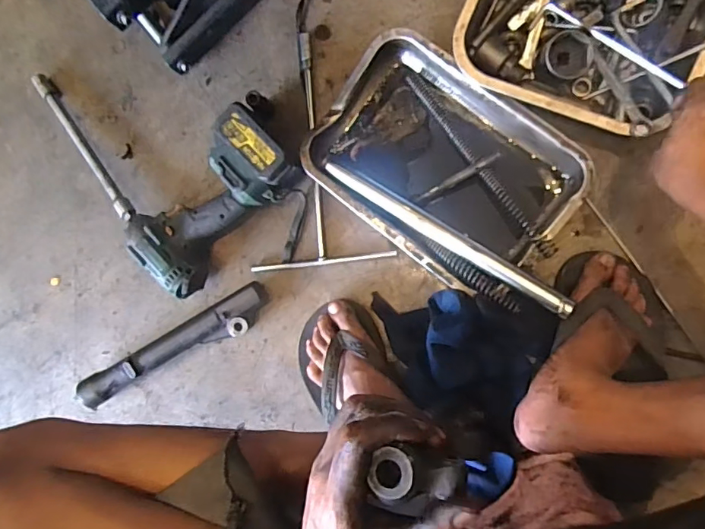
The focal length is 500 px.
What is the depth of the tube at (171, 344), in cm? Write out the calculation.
Edges: (82, 404), (268, 296)
True span across the view ≈ 28.8 cm
Apparent span = √((268 − 82)² + (404 − 296)²) = 215 px
Distance = focal length × true span / apparent span = 500 × 28.8 / 215 = 67.0 cm
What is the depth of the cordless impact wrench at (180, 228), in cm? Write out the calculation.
Edges: (45, 75), (171, 294)
True span across the view ≈ 33.3 cm
Apparent span = √((171 − 45)² + (294 − 75)²) = 253 px
Distance = focal length × true span / apparent span = 500 × 33.3 / 253 = 65.8 cm
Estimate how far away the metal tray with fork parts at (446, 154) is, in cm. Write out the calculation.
Edges: (313, 130), (571, 308)
True span across the view ≈ 37.6 cm
Apparent span = √((571 − 313)² + (308 − 130)²) = 313 px
Distance = focal length × true span / apparent span = 500 × 37.6 / 313 = 60.1 cm
